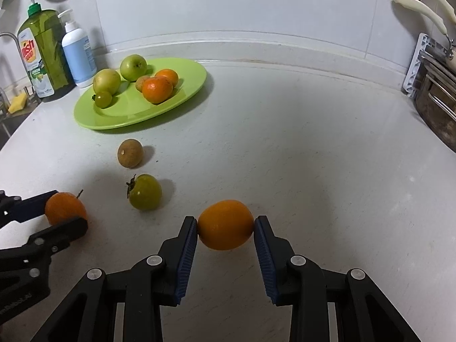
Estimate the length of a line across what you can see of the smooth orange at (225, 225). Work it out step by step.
Real span ≈ 2.9 cm
Edges: (214, 204), (236, 247)
Apparent span = √((236 - 214)² + (247 - 204)²) = 48 px
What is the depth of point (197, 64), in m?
0.320
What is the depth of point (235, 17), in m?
0.321
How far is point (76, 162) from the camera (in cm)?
20.6
